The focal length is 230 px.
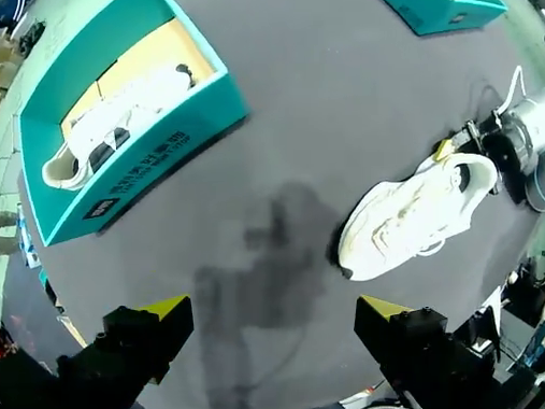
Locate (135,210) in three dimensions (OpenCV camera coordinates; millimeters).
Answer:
(-238, 7, 346)

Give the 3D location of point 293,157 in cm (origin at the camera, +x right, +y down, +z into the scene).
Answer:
(3.1, -6.9, 33.0)

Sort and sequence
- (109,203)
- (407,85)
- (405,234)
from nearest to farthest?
(405,234), (109,203), (407,85)

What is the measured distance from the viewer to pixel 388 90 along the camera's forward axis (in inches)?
12.34

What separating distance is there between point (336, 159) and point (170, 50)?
0.358m

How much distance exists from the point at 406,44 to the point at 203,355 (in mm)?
730

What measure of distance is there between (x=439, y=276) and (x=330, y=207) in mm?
264

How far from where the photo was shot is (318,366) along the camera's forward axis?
354mm

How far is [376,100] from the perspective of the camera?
316 millimetres

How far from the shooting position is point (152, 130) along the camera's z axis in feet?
0.666

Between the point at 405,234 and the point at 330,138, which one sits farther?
the point at 330,138

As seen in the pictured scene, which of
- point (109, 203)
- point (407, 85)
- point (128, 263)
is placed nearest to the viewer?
point (109, 203)

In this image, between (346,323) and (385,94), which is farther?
(346,323)

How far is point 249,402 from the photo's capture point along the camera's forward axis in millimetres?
369

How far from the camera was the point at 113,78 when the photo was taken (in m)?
0.322

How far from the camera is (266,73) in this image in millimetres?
320

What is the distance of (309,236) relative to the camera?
1.105ft

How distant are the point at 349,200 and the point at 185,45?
39.3 centimetres

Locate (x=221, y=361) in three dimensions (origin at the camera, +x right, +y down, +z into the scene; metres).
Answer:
(-0.104, 0.304, 0.362)

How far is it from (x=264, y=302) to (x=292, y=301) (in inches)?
1.81

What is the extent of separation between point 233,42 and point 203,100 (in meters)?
0.199

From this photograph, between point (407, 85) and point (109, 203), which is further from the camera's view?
point (407, 85)

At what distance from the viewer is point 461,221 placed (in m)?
0.237
